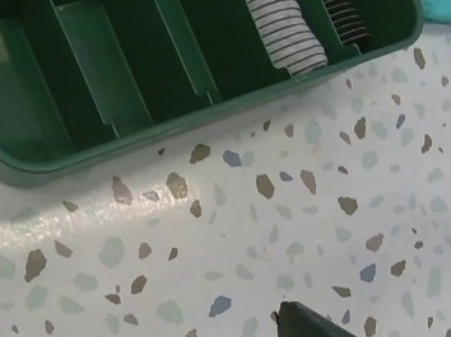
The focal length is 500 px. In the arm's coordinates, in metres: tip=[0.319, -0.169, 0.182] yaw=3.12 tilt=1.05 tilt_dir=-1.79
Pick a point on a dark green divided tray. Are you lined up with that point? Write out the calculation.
Dark green divided tray: pixel (94, 40)
Going straight down, the gripper lands at: (57, 318)
Gap right in the picture: about 0.017 m
Gap up in the picture: about 0.186 m
Picture right, in the arm's axes = (cos(yaw), sin(yaw)) = (cos(3.12), sin(3.12)) = (-1.000, 0.022)
Picture up, in the arm's axes = (-sin(yaw), cos(yaw)) = (-0.022, -1.000)
Move = gap right * picture right + gap up * picture up = 0.017 * (-1.000, 0.022) + 0.186 * (-0.022, -1.000) = (-0.021, -0.186) m
New position = tip + move = (0.319, -0.169) + (-0.021, -0.186) = (0.298, -0.355) m
Length of the move = sqrt((-0.021)^2 + (-0.186)^2) = 0.187 m
Lined up (within 0.02 m)? 0.187 >= 0.02, so no
